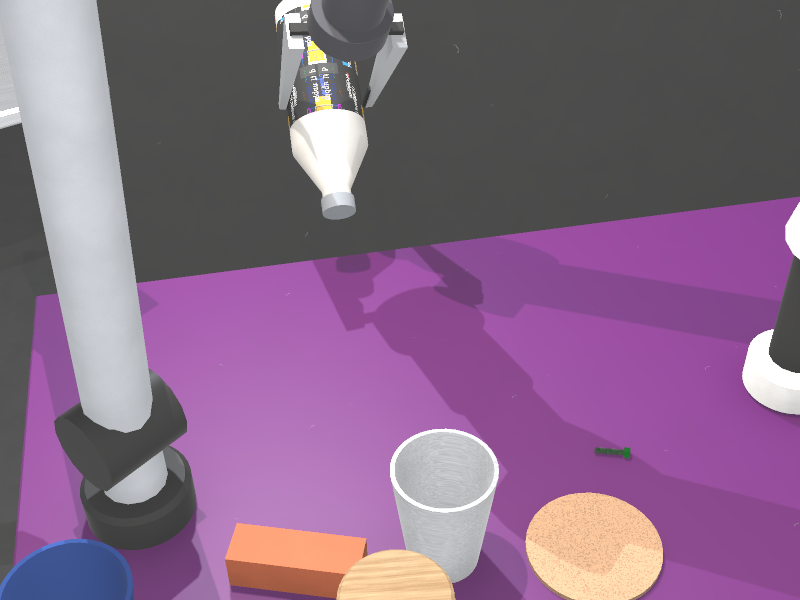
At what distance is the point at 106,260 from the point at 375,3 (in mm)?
325

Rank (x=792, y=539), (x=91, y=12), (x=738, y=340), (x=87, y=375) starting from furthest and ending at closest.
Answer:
1. (x=738, y=340)
2. (x=792, y=539)
3. (x=87, y=375)
4. (x=91, y=12)

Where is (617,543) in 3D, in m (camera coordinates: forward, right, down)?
(0.811, 0.156, 0.175)

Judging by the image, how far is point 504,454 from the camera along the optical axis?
0.882m

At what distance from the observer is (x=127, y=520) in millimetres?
797

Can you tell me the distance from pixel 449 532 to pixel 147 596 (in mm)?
221

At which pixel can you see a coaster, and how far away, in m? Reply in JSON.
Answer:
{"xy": [594, 548], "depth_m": 0.809}

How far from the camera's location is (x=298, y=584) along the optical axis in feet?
2.563

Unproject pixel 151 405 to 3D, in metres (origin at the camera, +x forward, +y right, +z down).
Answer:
(0.771, -0.169, 0.072)

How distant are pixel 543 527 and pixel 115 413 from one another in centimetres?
31.6

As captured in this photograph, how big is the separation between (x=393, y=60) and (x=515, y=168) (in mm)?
473

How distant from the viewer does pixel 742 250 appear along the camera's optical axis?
3.512 ft

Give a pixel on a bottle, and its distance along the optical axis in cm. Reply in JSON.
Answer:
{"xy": [325, 119], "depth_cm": 100.0}

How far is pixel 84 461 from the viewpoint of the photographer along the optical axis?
0.775m

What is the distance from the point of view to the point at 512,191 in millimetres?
1425

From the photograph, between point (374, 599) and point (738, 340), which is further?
point (738, 340)

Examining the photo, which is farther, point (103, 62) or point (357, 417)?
point (357, 417)

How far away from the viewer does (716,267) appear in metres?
1.052

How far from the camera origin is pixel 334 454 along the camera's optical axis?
88.5cm
